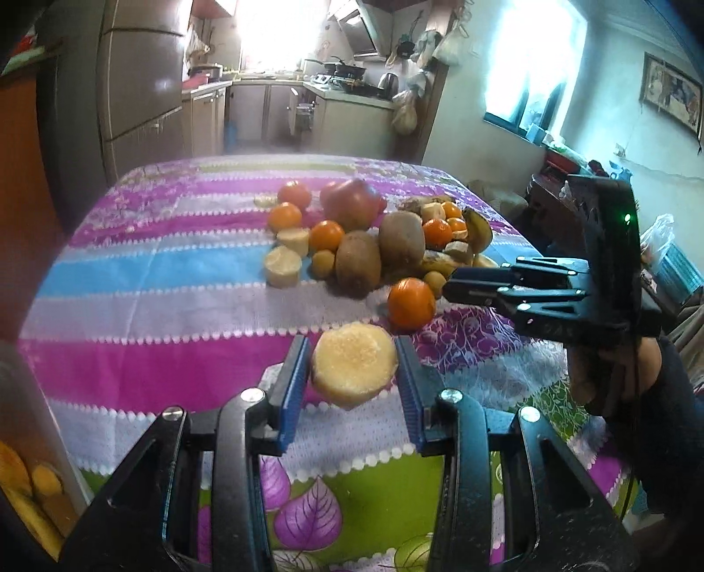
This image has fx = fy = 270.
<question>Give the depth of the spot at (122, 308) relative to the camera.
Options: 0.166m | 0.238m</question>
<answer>0.166m</answer>
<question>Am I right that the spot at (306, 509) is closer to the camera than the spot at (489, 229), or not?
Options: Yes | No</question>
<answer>Yes</answer>
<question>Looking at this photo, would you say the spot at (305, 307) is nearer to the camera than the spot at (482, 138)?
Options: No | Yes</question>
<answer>Yes</answer>
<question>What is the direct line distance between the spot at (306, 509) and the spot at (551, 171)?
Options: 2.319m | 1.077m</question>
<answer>2.319m</answer>
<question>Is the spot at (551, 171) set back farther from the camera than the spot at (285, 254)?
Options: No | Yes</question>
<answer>Yes</answer>
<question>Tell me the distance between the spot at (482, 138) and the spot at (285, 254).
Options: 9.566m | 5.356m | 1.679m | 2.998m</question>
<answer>1.679m</answer>
